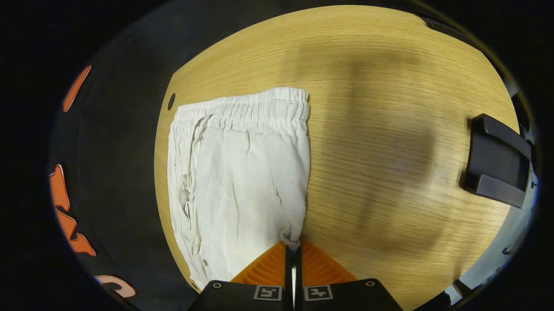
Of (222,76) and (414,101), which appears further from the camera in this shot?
(222,76)

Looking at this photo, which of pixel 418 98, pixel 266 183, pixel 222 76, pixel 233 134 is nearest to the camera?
pixel 418 98

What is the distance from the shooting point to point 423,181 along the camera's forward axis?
0.268 ft

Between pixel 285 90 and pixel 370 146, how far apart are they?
99 millimetres

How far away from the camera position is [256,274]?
77 mm

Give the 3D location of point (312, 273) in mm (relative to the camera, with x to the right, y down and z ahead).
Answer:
(21, 82, 75)

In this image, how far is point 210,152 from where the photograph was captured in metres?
0.20

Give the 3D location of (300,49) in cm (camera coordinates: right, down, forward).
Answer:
(2.3, -13.9, 14.9)

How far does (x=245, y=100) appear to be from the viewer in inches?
7.20

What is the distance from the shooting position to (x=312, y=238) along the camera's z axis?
0.437ft

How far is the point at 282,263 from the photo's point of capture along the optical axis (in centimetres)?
9.1

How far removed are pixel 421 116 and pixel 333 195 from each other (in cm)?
10.2

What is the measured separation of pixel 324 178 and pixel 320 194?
16mm

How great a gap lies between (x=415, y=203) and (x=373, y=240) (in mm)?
49

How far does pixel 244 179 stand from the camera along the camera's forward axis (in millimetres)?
167

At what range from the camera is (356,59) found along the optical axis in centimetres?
11.4

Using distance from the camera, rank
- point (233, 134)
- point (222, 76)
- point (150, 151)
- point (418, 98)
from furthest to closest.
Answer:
1. point (150, 151)
2. point (222, 76)
3. point (233, 134)
4. point (418, 98)

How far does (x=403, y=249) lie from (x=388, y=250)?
1.4 cm

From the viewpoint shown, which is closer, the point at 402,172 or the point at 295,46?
the point at 402,172

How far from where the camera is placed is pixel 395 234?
0.09 m

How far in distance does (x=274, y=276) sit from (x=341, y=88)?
16.7cm

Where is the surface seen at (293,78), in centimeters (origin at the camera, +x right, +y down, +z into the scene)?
(1.5, -9.0, 15.3)

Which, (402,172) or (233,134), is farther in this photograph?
(233,134)
